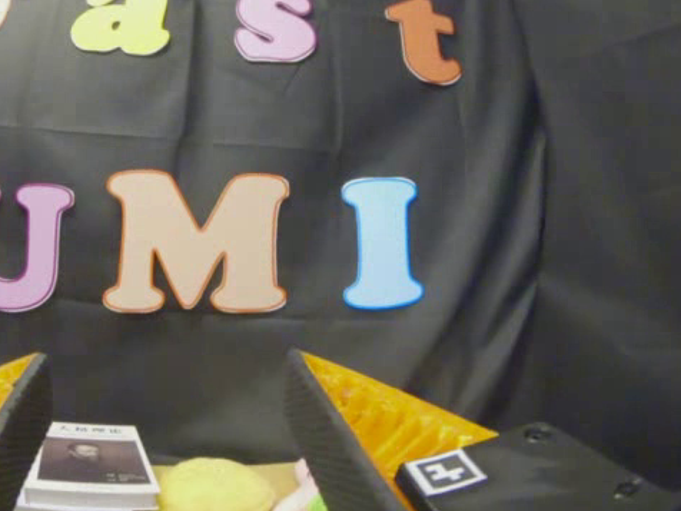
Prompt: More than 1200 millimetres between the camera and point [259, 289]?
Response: No.

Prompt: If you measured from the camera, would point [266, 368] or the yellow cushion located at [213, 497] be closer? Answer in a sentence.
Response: Comparing point [266, 368] and the yellow cushion located at [213, 497], the smaller distance from the camera belongs to the yellow cushion located at [213, 497].

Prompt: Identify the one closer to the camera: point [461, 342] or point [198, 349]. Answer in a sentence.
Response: The nearer to the camera, of point [461, 342] and point [198, 349], is point [198, 349].

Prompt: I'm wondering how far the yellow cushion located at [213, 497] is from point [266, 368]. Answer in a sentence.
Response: The actual distance between point [266, 368] and the yellow cushion located at [213, 497] is close to 412 millimetres.

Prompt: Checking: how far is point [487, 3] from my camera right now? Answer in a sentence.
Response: In this image, the depth of point [487, 3] is roughly 1138 millimetres.

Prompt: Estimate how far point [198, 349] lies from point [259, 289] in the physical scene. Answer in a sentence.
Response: Point [198, 349] lies at a distance from point [259, 289] of about 184 millimetres.

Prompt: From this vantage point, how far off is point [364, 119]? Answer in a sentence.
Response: In camera coordinates, point [364, 119] has a depth of 1025 millimetres.

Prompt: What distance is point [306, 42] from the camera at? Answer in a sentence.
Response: In camera coordinates, point [306, 42] has a depth of 1001 millimetres.

